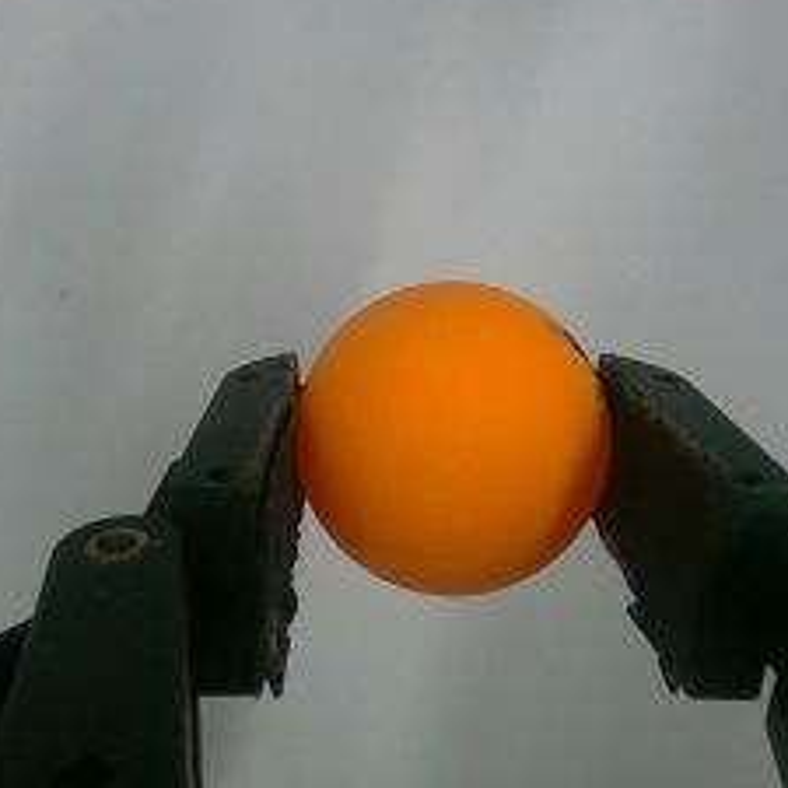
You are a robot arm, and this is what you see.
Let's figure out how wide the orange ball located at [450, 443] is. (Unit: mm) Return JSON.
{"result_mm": 34}
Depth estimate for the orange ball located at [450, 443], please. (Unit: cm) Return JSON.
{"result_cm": 7.6}
